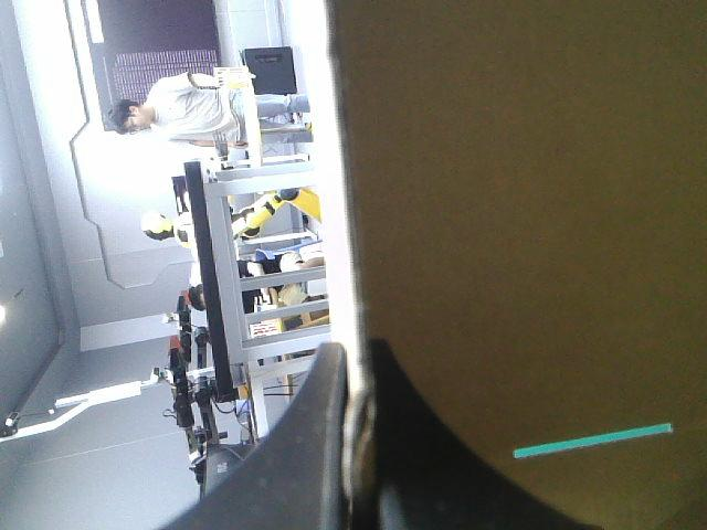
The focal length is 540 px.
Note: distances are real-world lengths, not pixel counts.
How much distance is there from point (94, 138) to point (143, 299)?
1.436m

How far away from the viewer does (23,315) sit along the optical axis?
415.6 centimetres

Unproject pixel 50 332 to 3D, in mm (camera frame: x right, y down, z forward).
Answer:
(-2453, 784, 4532)

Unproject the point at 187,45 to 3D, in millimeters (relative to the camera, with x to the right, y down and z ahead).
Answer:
(-1312, -1559, 4462)

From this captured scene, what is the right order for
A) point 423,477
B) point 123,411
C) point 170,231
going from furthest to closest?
point 123,411 > point 170,231 > point 423,477

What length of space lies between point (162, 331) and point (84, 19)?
8.714 feet

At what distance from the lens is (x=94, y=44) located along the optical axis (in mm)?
4289

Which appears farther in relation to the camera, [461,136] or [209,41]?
[209,41]

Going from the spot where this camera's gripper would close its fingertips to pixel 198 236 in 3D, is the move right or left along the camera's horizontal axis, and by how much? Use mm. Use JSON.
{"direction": "left", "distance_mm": 495}

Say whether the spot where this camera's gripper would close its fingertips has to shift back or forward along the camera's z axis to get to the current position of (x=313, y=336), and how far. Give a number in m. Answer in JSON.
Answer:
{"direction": "forward", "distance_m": 1.843}

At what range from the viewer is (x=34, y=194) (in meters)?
4.403

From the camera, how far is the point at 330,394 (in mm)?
92

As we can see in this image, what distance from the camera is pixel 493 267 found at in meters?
0.125

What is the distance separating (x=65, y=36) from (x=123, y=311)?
90.11 inches

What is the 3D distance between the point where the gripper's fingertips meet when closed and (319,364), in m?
0.020

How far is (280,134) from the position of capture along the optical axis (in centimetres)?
401.4

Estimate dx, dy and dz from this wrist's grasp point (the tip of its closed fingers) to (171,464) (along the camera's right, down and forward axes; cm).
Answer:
(-113.3, 141.8, 339.8)

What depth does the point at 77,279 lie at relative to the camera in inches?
184.48

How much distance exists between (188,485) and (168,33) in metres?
3.349

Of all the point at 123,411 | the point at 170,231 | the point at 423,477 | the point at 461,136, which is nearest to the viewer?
the point at 423,477

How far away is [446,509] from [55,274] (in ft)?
16.880

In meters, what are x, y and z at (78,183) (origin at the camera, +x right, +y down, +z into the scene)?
(-2.199, -0.439, 4.487)

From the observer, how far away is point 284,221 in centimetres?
558.9

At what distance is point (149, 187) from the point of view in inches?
182.21

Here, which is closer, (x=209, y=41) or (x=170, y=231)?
(x=170, y=231)

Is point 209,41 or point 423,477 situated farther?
point 209,41

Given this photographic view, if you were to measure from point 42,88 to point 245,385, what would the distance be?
133.19 inches
